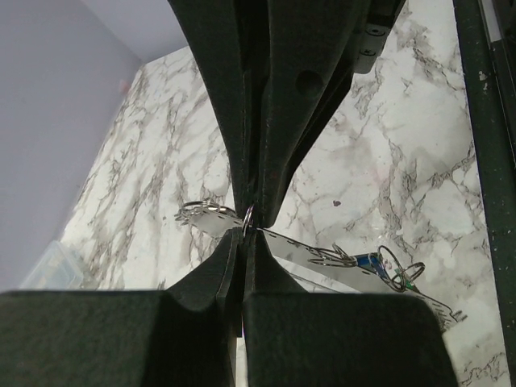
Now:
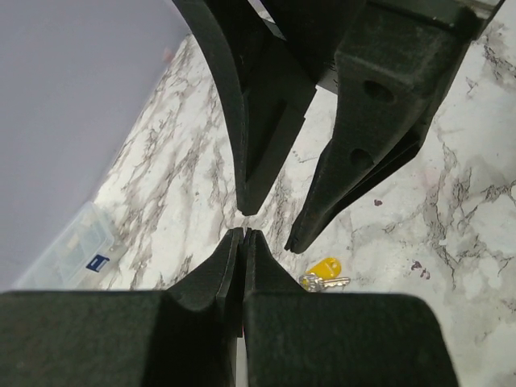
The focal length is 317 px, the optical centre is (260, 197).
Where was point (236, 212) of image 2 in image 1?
[204, 231]
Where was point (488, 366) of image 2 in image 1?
[452, 343]
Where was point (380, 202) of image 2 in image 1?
[339, 202]
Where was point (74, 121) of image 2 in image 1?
[32, 161]
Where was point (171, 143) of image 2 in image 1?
[134, 171]
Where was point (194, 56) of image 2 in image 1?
[150, 85]
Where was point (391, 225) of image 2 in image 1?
[351, 222]
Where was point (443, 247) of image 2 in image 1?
[400, 236]
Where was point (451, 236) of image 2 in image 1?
[406, 225]
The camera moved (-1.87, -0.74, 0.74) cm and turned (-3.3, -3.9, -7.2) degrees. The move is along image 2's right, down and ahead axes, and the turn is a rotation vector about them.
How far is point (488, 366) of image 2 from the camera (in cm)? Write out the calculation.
Match in image 1: (452, 343)
Lens distortion: small
Without the rotation = (452, 343) rotated by (3.3, 3.9, 7.2) degrees = (458, 351)
Shift in x = 458 - 488 = -30 px
Pixels from centre = 458 - 260 = 198 px
Depth = (focal length * move right - pixels from centre * move ahead) / shift = (317 * (-1.87) - 198 * 0.74) / (-30) = (-592.79 - 146.52) / (-30) = -739.31 / (-30) = 24.6 cm
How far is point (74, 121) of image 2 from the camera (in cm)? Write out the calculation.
Match in image 1: (32, 161)
Lens distortion: small
Without the rotation = (32, 161) rotated by (3.3, 3.9, 7.2) degrees = (68, 118)
Shift in x = 68 - 74 = -6 px, too small to triangulate
Estimated depth ≈ 62.7 cm
